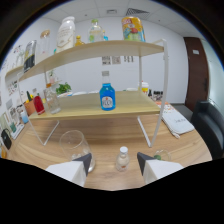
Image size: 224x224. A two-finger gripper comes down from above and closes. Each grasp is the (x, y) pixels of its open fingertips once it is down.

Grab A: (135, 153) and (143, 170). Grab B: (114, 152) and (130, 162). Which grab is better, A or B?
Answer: B

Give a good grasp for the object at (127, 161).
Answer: [[110, 159], [135, 153]]

